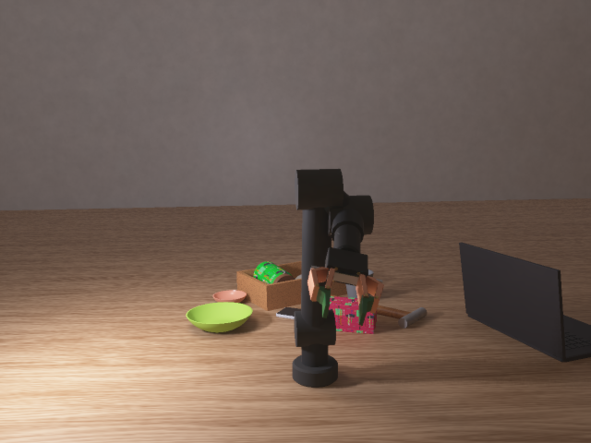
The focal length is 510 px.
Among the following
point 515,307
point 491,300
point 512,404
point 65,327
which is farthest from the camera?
point 65,327

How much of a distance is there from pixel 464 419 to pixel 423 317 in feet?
1.654

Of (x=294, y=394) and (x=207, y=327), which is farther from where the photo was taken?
(x=207, y=327)

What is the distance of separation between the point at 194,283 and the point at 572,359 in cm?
116.1

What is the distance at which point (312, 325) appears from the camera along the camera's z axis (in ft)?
3.288

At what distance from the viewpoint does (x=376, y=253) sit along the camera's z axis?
7.186 feet

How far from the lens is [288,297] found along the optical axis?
1.505 m

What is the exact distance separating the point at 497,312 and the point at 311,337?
21.19 inches

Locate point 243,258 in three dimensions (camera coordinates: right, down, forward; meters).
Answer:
(-0.217, 0.155, 2.137)

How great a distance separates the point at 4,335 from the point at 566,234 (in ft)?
7.876

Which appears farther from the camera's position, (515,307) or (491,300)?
(491,300)

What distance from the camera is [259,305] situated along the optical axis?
4.954 ft

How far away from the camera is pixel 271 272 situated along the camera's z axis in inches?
60.85

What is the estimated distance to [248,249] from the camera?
2.317 m

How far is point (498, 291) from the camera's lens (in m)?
1.250

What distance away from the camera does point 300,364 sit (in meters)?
1.039

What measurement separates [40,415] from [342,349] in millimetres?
631

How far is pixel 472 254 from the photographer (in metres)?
1.315

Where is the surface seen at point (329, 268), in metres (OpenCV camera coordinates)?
(0.049, 0.068, 0.755)

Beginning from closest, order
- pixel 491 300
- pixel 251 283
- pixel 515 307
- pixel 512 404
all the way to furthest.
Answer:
pixel 512 404 < pixel 515 307 < pixel 491 300 < pixel 251 283

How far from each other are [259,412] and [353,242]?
1.204 ft

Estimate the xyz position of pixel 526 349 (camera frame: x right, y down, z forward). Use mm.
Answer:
(528, 292, 1174)
